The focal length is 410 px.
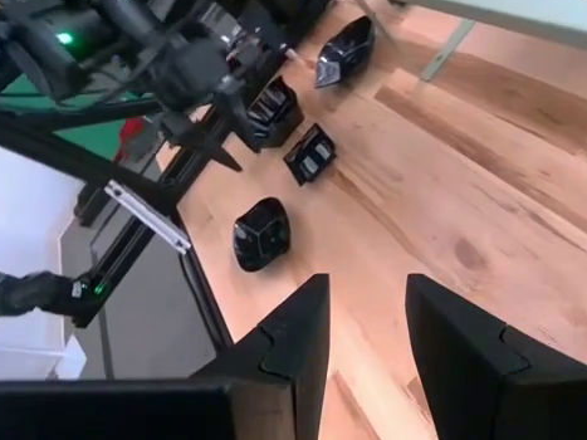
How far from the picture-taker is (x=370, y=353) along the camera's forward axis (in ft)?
1.15

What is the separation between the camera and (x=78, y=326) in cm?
77.4

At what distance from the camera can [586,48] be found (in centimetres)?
16.7

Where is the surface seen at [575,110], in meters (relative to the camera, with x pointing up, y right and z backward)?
(0.087, 0.223, -0.299)

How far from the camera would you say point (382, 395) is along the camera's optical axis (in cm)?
33.0

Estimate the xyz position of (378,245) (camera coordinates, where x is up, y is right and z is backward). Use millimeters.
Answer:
(-25, 83, -386)

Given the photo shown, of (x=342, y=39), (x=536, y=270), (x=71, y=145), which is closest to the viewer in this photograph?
(x=536, y=270)

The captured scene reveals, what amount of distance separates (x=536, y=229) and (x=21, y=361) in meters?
3.37

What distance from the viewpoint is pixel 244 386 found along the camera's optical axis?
0.123 ft

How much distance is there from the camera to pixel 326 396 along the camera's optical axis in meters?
0.37

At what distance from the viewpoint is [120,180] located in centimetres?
63.8

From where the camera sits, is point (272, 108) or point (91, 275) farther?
point (91, 275)

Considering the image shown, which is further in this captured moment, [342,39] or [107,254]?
[107,254]

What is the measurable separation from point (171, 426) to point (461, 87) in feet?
1.36

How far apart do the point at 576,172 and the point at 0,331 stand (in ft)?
11.24

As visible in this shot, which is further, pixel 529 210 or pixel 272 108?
pixel 272 108

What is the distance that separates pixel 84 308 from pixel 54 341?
2722 mm

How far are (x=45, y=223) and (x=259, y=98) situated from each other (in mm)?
3634

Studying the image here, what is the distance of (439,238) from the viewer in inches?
13.54

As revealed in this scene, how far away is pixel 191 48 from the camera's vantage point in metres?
0.38

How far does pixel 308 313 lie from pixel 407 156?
0.35 metres

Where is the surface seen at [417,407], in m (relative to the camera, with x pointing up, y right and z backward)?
(-0.145, 0.096, -0.305)

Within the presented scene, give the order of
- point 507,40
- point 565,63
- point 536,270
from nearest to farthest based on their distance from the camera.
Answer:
1. point 536,270
2. point 565,63
3. point 507,40
